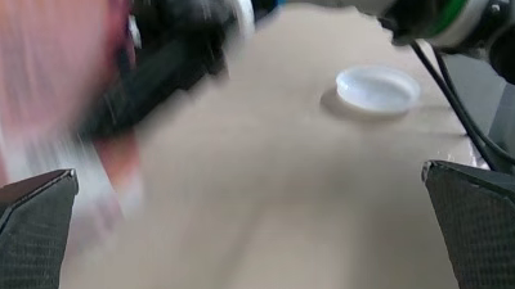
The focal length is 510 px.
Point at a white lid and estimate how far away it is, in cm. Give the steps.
Pixel: (375, 90)
Opposite edges: (338, 86), (419, 94)
Size in the image = sqrt((419 - 338)^2 + (94 - 86)^2) = 81 px
Actual size ≈ 6.5 cm
Distance from the camera = focal length * actual size / size in the image = 510 * 6.5 / 81 = 40.9 cm
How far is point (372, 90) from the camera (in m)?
0.408
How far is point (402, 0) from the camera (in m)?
0.292
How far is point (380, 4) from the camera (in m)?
0.295
